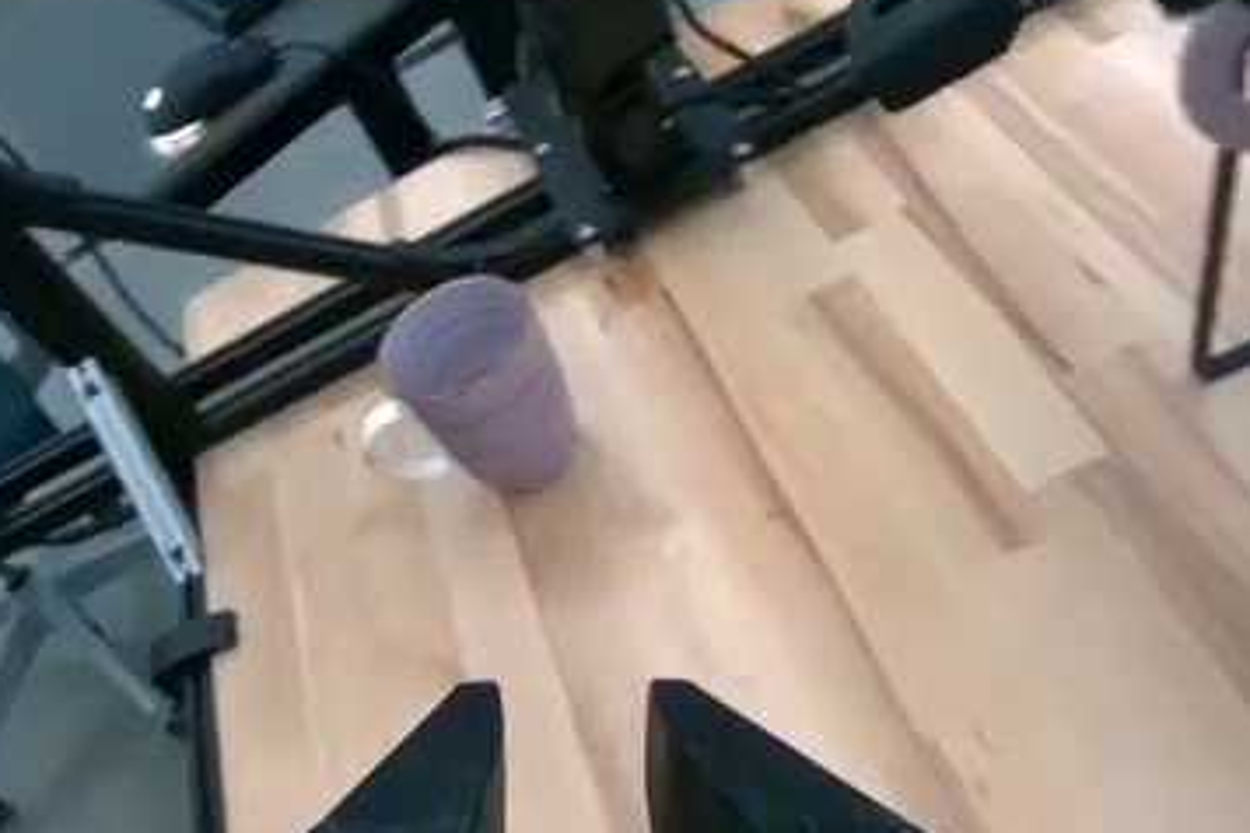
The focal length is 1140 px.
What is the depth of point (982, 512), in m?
0.519
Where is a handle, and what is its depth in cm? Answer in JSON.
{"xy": [428, 467], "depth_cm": 63.4}
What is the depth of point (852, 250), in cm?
64.6
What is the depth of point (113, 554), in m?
1.957
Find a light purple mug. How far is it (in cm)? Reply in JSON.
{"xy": [467, 362], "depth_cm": 60.6}
